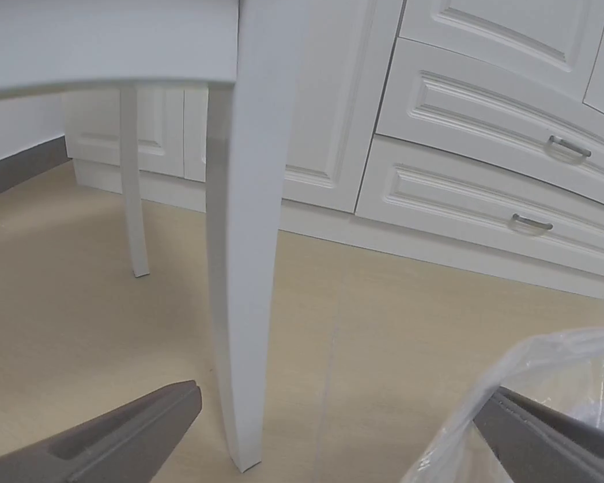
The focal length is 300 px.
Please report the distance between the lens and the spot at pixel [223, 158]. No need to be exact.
106 mm

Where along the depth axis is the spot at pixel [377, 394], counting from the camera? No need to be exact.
368 mm

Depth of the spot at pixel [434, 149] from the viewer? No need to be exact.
530 mm

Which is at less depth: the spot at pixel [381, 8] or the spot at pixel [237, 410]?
The spot at pixel [237, 410]

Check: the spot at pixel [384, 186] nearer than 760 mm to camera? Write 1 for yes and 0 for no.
1

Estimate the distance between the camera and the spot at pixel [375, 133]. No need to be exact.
539 mm

